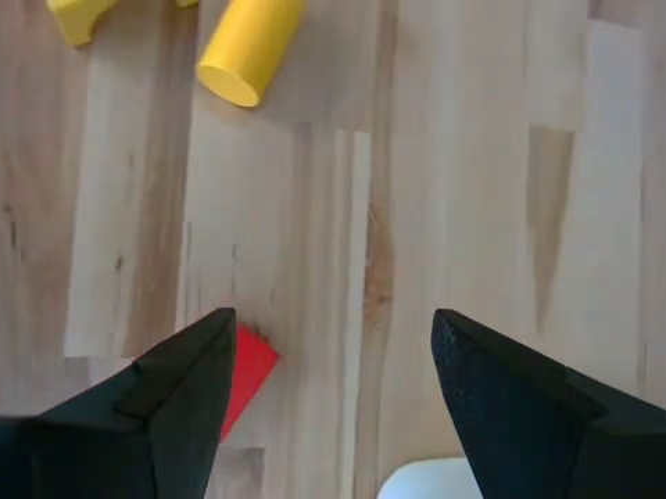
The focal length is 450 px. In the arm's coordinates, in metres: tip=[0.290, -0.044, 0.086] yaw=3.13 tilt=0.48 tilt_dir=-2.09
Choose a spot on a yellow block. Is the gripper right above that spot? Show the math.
Yellow block: at (78, 20)
Going straight down, the gripper lands at: (271, 310)
Offset right in the picture ≈ -0.081 m
Offset up in the picture ≈ 0.115 m
Picture right, in the arm's axes = (cos(yaw), sin(yaw)) = (cos(3.13), sin(3.13)) = (-1.000, 0.012)
Picture up, in the arm's axes = (-sin(yaw), cos(yaw)) = (-0.012, -1.000)
Move = offset right * picture right + offset up * picture up = -0.081 * (-1.000, 0.012) + 0.115 * (-0.012, -1.000) = (0.080, -0.116) m
Goal = tip + move = (0.290, -0.044) + (0.080, -0.116) = (0.370, -0.160) m
Distance to move = sqrt(0.080^2 + (-0.116)^2) = 0.141 m
Lined up (within 0.02 m)? 0.141 >= 0.02, so no
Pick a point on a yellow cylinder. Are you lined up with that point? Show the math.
Yellow cylinder: at (244, 53)
Going straight down, the gripper lands at: (271, 310)
Offset right in the picture ≈ -0.017 m
Offset up in the picture ≈ 0.105 m
Picture right, in the arm's axes = (cos(yaw), sin(yaw)) = (cos(3.13), sin(3.13)) = (-1.000, 0.012)
Picture up, in the arm's axes = (-sin(yaw), cos(yaw)) = (-0.012, -1.000)
Move = offset right * picture right + offset up * picture up = -0.017 * (-1.000, 0.012) + 0.105 * (-0.012, -1.000) = (0.016, -0.105) m
Goal = tip + move = (0.290, -0.044) + (0.016, -0.105) = (0.306, -0.149) m
Distance to move = sqrt(0.016^2 + (-0.105)^2) = 0.106 m
Lined up (within 0.02 m)? 0.106 >= 0.02, so no
